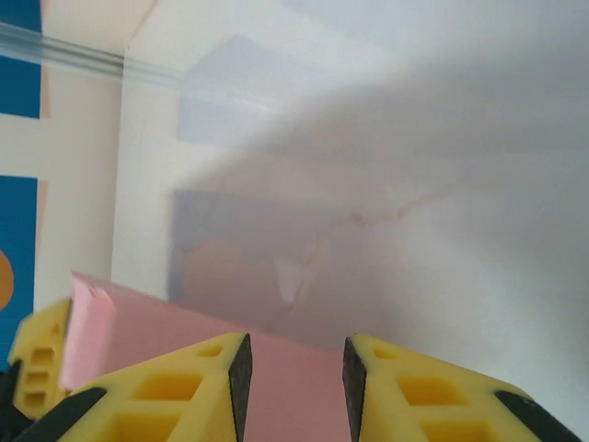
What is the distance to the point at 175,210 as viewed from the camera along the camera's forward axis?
1.214 feet

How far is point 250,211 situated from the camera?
9.17 inches

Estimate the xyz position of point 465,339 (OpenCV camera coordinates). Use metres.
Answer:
(0.054, 0.037, 0.112)

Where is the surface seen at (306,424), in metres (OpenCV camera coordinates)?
(0.005, 0.082, 0.146)

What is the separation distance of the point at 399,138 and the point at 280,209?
0.283 feet

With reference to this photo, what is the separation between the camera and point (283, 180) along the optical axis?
201 mm

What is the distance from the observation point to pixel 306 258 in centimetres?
18.2

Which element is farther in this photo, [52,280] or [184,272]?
[52,280]

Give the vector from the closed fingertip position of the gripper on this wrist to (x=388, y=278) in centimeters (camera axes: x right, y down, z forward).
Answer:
(3.5, -1.2, 4.4)

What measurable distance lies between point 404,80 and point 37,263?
2.542 ft

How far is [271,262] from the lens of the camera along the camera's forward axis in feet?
0.686

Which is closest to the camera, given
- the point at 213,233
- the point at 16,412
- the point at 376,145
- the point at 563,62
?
the point at 563,62

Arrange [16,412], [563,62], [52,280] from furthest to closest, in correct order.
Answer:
[52,280] > [16,412] > [563,62]

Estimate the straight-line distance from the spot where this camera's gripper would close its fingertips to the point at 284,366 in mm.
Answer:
63

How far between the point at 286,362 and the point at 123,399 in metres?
0.098

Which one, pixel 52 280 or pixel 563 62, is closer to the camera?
pixel 563 62

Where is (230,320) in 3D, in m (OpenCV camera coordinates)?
(-0.044, 0.070, 0.253)

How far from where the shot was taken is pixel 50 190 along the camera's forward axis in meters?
0.683

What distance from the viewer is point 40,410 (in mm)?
200

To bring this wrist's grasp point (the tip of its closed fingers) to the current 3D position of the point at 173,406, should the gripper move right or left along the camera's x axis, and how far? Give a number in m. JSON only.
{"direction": "left", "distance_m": 0.021}

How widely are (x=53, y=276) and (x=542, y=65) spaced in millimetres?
821

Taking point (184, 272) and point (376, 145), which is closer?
point (376, 145)

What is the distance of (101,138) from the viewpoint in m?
0.722

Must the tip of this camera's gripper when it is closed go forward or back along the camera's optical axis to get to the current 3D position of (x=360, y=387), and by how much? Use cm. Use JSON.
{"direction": "back", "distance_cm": 1.9}

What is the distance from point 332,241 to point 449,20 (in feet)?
0.313

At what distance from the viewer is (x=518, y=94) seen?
10.1 centimetres

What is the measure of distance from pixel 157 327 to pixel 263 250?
0.288 feet
